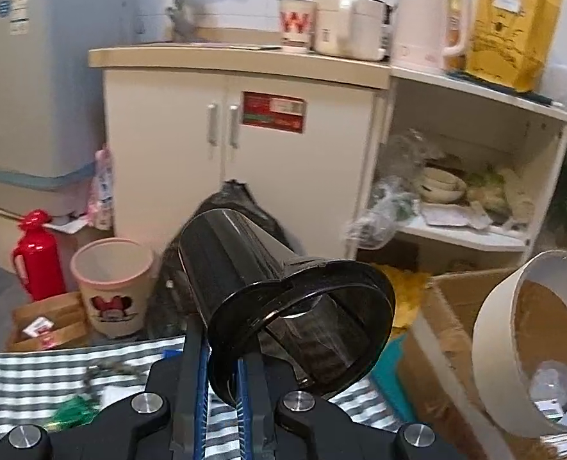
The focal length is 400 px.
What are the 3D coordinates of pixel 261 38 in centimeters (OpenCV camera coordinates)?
(-5.2, -61.3, 116.0)

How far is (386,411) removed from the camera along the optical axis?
1.212ft

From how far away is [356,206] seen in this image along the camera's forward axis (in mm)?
916

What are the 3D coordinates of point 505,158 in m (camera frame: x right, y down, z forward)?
(0.732, -0.225, 1.130)

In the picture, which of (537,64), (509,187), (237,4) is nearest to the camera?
(537,64)

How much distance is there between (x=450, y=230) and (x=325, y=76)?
1.585 ft

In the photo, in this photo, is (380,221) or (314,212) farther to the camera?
(314,212)

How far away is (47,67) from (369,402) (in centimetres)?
101.9

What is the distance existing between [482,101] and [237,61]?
780mm

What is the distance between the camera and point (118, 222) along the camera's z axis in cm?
111.4

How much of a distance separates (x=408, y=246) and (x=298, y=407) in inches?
51.31

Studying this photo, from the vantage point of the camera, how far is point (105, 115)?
1060mm

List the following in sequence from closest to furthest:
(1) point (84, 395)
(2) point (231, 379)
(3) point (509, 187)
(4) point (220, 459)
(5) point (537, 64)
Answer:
(2) point (231, 379) → (4) point (220, 459) → (1) point (84, 395) → (5) point (537, 64) → (3) point (509, 187)

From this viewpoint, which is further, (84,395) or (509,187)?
(509,187)

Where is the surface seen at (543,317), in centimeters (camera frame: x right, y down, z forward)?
(38.3, 12.4, 47.3)

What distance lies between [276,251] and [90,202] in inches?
44.74

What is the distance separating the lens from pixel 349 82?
780 millimetres

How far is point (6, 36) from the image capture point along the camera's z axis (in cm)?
78.2

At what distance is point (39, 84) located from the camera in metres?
0.84

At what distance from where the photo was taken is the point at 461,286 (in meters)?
0.45

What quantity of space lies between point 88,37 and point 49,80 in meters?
0.18

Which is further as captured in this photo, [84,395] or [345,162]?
[345,162]

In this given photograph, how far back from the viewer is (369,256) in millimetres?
1292
